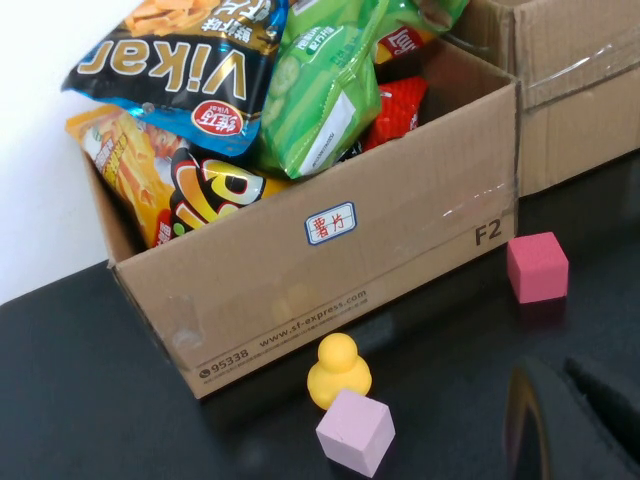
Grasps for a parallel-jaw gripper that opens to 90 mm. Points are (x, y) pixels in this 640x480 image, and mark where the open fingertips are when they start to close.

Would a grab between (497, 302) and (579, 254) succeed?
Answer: Yes

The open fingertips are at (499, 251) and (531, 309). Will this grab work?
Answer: No

